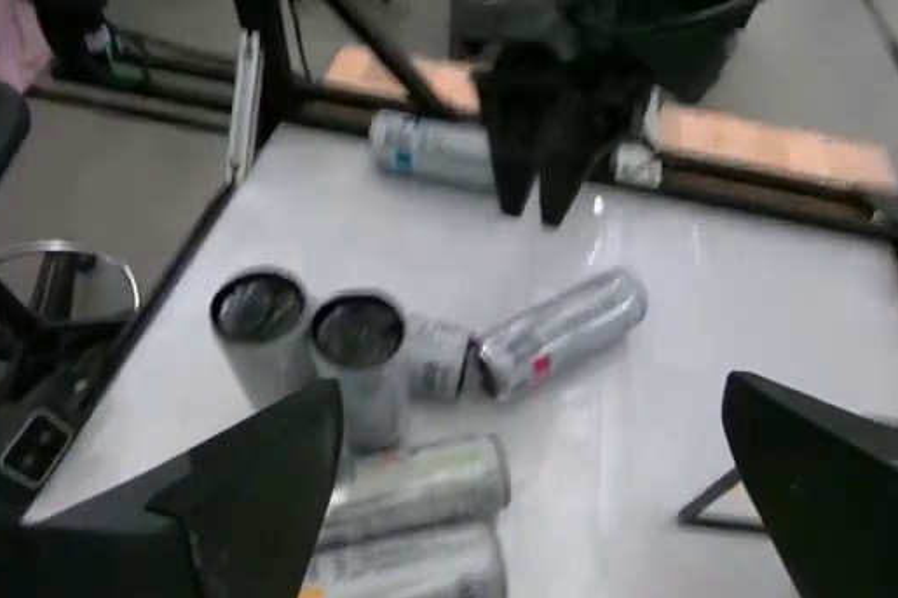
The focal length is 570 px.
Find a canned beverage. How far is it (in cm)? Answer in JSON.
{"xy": [565, 328], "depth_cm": 46.4}
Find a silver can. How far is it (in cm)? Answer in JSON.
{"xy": [435, 485], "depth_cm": 37.7}
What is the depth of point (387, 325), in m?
0.33
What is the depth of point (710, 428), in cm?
48.4
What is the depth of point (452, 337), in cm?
44.5
